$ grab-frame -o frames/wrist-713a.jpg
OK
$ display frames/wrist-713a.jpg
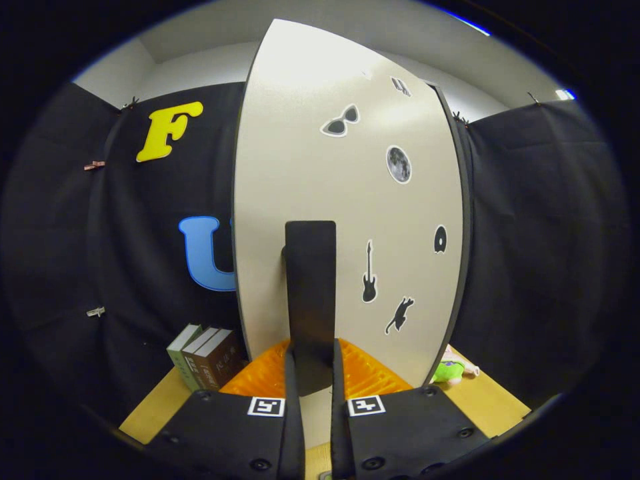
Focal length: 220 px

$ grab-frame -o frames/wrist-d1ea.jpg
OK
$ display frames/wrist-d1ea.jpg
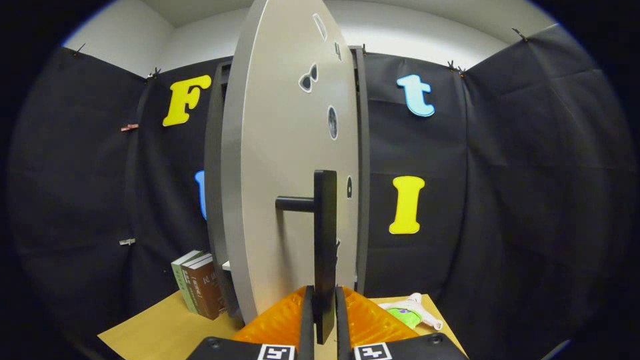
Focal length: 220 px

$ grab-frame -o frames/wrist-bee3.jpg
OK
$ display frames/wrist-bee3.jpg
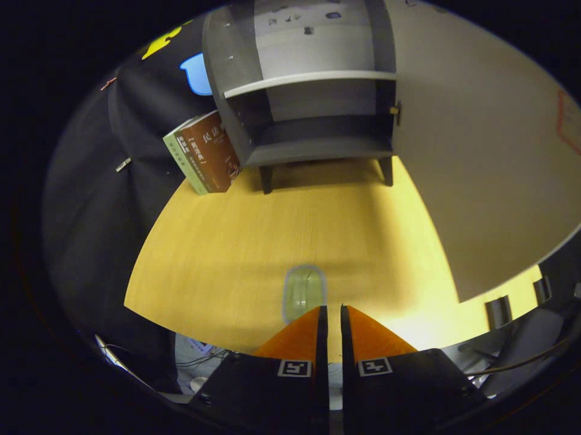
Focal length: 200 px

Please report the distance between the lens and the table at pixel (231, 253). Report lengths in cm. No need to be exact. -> 43cm
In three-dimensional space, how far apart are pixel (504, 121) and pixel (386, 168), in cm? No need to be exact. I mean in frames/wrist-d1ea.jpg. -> 70cm
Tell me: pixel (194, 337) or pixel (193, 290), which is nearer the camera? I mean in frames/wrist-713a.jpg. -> Pixel (194, 337)
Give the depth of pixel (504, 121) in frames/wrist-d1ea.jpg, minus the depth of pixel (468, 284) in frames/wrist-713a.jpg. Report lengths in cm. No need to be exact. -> -28cm
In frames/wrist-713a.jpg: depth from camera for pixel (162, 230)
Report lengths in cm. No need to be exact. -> 66cm
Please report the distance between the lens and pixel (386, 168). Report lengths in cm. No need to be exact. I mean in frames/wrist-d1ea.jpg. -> 104cm
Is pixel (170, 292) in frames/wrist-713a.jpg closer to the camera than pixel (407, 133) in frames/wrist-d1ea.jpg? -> Yes
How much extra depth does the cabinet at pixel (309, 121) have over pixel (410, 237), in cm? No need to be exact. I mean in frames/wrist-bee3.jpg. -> 26cm
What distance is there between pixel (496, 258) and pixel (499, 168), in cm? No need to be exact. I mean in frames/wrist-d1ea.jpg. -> 53cm
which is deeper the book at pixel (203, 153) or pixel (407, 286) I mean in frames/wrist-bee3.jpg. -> The book at pixel (203, 153)
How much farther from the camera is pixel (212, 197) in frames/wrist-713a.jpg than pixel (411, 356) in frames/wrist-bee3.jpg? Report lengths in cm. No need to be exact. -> 65cm
